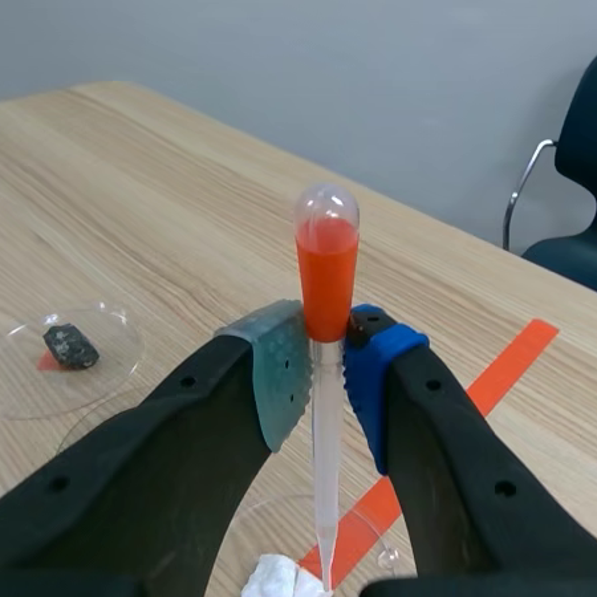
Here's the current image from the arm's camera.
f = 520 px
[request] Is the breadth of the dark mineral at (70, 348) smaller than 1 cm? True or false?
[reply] false
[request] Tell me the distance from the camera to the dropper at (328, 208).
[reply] ~8.0 cm
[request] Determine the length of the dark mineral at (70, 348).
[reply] ~3.0 cm
